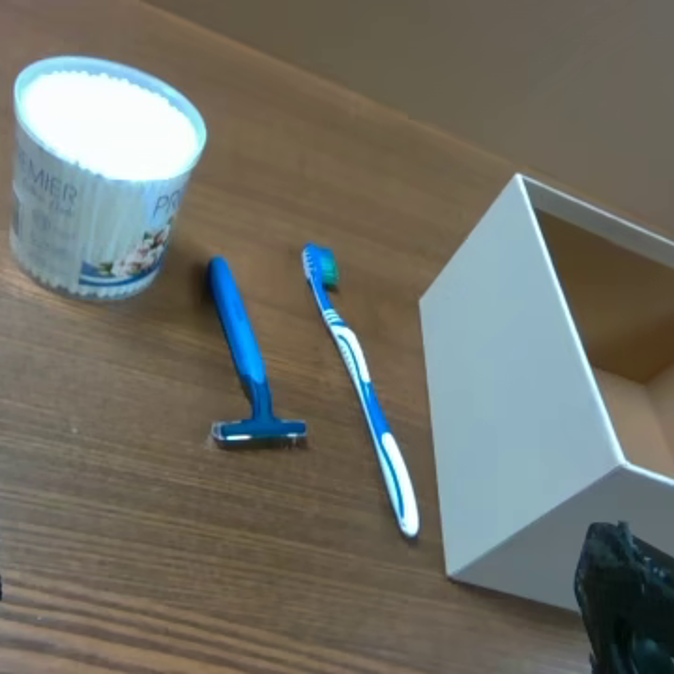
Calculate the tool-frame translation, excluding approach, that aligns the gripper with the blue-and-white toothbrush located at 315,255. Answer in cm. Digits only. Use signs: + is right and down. 1.5, 4.4
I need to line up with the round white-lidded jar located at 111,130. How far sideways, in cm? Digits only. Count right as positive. -7.5
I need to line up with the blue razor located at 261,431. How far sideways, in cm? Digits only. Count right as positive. -1.3
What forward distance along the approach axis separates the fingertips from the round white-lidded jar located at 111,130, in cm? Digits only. 19.5
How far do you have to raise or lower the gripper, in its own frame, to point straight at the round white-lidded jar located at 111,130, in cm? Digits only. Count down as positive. -3.9
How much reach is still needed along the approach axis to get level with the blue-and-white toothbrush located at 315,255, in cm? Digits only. 28.0
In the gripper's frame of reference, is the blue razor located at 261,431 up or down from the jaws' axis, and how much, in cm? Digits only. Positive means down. 8.3
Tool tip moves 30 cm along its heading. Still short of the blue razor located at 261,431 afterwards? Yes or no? no
